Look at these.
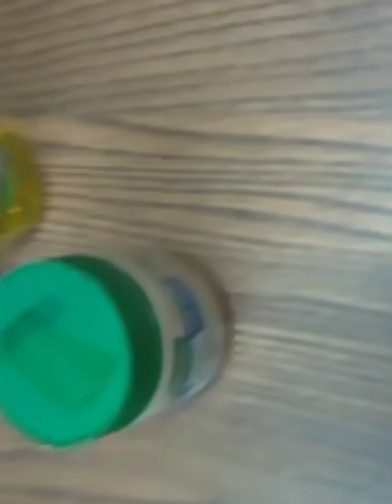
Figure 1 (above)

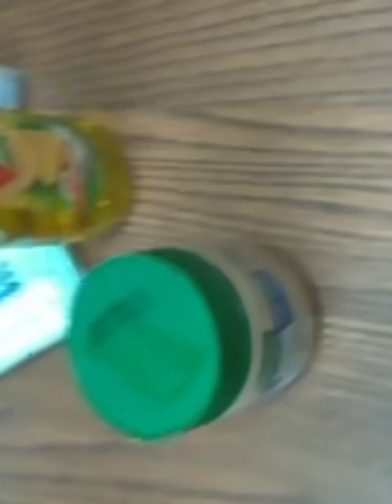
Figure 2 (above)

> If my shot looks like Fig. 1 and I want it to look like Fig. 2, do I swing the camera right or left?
Left.
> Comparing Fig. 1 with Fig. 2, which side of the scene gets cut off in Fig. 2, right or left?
Right.
